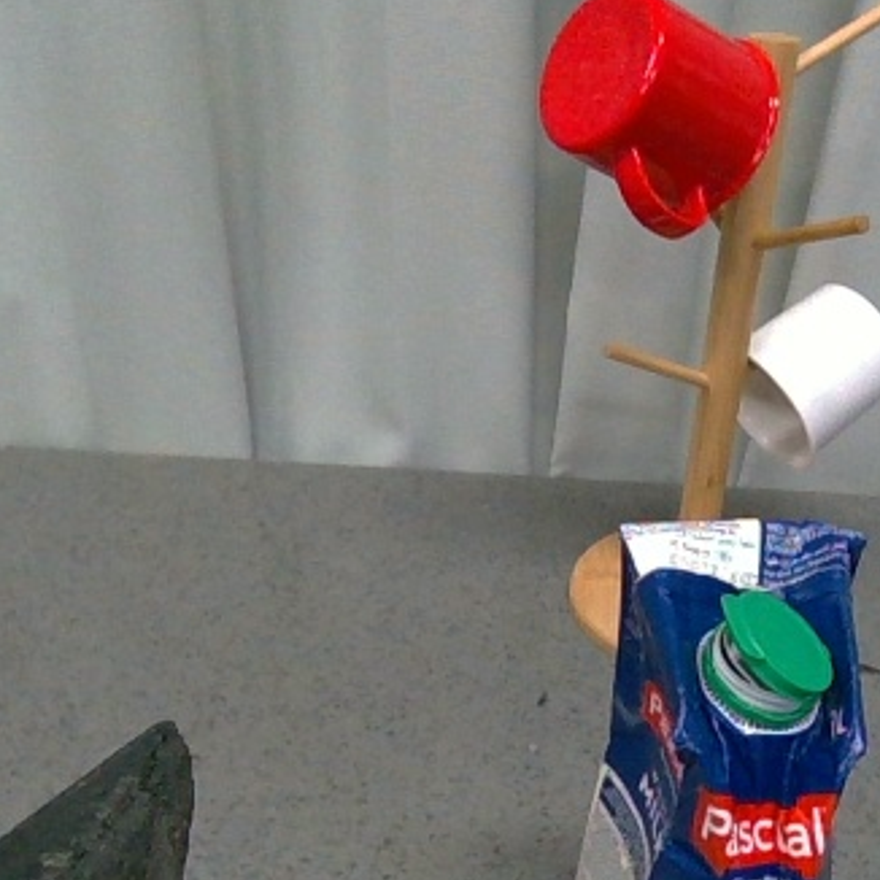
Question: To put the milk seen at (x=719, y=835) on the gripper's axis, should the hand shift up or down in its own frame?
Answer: down

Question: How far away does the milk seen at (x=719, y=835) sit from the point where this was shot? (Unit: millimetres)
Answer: 254mm

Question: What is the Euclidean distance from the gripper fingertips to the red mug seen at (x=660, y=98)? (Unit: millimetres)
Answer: 349mm

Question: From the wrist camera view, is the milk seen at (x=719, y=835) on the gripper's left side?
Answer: no

